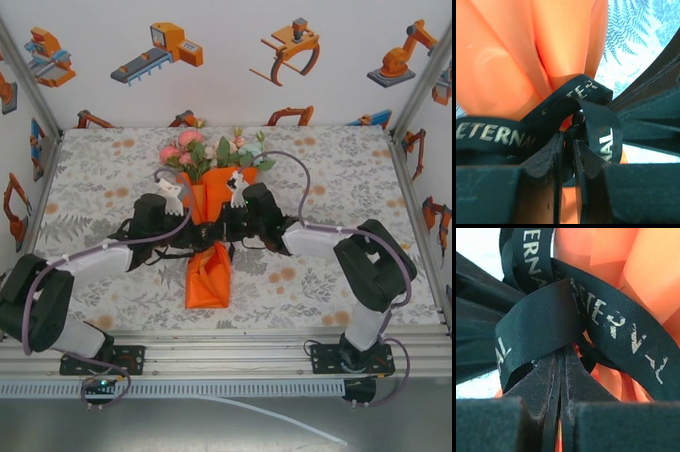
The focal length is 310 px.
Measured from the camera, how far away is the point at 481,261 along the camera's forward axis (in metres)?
0.325

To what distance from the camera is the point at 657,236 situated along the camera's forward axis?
114 millimetres

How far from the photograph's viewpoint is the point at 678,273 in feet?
0.358

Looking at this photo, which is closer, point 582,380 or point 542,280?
point 582,380

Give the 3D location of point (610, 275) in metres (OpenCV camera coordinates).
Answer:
(0.020, -0.031, 0.144)

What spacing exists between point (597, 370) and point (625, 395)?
0.062 feet

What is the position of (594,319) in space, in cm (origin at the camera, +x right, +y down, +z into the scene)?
(1.2, -0.9, 13.5)

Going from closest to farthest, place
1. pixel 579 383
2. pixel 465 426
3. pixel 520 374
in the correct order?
pixel 465 426 < pixel 579 383 < pixel 520 374

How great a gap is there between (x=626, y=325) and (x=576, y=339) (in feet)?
0.074

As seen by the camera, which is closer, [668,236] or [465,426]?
[465,426]

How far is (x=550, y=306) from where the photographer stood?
12.3cm

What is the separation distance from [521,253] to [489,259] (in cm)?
16.8

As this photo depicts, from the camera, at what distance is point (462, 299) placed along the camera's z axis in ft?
0.439

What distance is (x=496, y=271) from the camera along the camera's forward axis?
0.308 meters

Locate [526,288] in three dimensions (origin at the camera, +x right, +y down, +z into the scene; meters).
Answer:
(-0.023, -0.028, 0.164)

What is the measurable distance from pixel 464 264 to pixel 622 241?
0.074 metres

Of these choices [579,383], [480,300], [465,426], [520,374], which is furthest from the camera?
[480,300]

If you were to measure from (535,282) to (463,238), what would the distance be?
23.0cm

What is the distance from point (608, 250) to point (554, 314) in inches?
1.71

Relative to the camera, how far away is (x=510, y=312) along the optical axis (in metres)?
0.126

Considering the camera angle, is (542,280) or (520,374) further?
(542,280)

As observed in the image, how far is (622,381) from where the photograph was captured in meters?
0.155

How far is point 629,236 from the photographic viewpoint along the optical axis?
134mm
